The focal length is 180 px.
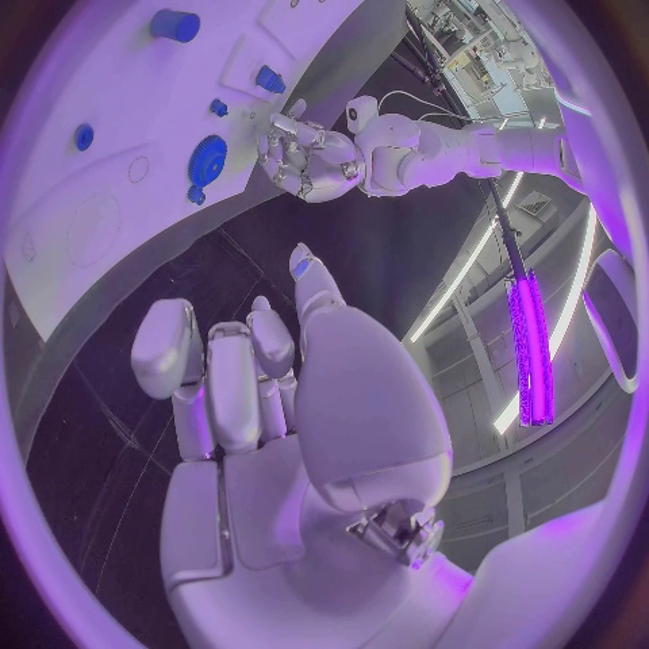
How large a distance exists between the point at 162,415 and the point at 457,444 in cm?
290.3

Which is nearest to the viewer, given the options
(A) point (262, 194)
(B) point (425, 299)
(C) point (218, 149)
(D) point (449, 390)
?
(C) point (218, 149)

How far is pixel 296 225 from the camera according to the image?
3.175ft

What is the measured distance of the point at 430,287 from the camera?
46.71 inches

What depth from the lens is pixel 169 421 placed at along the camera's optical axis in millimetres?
494

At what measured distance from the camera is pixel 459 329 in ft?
7.865

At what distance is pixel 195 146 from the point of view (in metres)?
0.147

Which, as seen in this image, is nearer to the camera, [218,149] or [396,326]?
[218,149]

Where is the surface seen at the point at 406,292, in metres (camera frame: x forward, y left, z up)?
(1.192, -0.617, 0.179)

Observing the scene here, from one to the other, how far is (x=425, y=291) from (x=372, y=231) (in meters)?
0.551

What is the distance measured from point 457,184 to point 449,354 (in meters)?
2.226

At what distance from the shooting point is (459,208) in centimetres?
97.6

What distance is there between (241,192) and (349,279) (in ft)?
2.844

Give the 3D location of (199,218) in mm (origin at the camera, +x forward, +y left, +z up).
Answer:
(258, 209, 149)

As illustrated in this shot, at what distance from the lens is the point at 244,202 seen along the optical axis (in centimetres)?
38.7

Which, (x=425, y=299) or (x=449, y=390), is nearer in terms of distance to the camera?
(x=425, y=299)

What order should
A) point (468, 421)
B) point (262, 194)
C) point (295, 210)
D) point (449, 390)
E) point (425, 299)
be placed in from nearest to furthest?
point (262, 194)
point (295, 210)
point (425, 299)
point (468, 421)
point (449, 390)

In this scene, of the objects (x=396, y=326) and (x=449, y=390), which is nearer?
(x=396, y=326)

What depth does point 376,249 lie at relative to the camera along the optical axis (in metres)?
1.065

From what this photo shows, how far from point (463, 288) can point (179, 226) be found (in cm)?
358.6

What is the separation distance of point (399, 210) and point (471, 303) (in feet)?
8.430

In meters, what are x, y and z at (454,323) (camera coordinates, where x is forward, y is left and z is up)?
(2.438, -2.176, 0.008)

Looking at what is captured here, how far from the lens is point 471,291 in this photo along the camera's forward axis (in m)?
2.482
